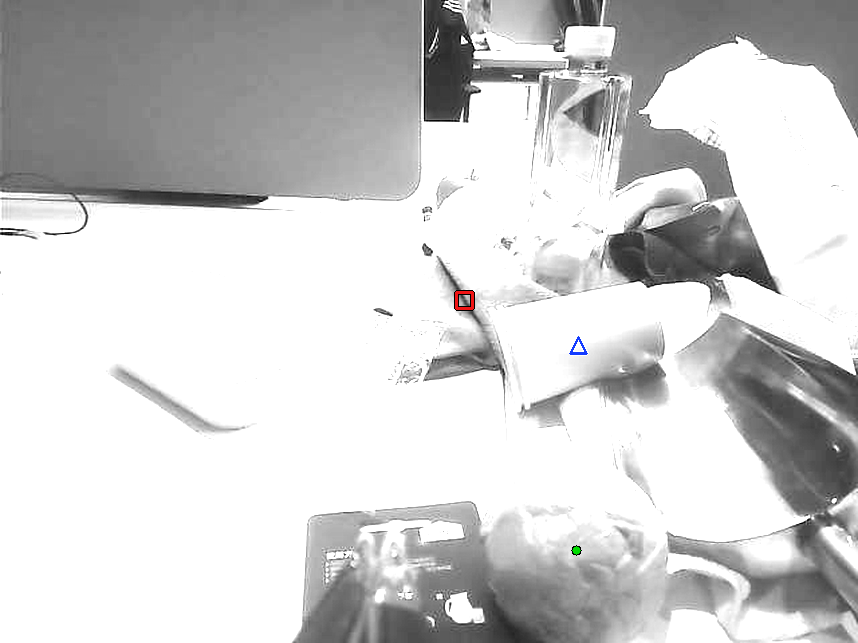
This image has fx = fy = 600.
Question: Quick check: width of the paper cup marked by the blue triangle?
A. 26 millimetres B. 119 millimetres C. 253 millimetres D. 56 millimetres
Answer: D. 56 millimetres

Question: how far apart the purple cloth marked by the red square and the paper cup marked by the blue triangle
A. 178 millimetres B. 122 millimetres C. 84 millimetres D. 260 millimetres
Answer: B. 122 millimetres

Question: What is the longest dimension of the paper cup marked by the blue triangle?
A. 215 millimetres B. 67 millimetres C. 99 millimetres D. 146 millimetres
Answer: C. 99 millimetres

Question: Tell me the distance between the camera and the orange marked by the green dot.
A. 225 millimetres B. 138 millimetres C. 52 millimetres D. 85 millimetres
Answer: A. 225 millimetres

